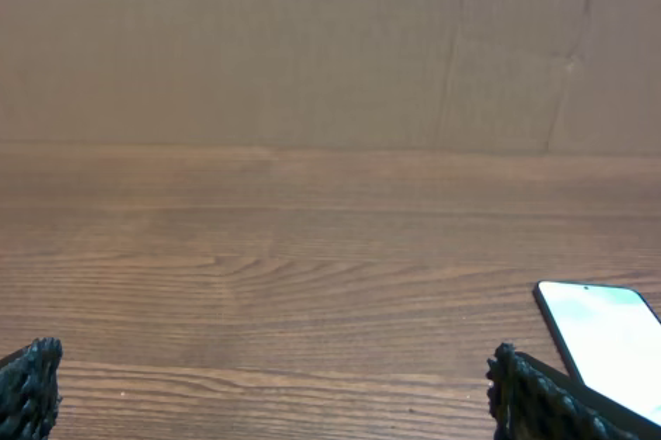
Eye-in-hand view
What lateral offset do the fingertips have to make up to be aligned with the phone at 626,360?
right by 22.5 centimeters

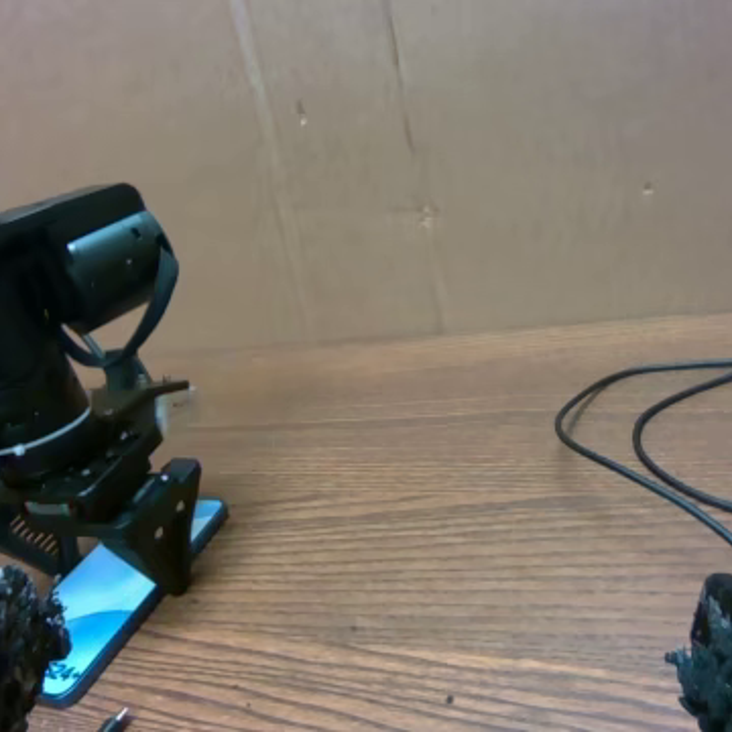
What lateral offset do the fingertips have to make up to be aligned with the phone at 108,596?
left by 15.7 centimeters

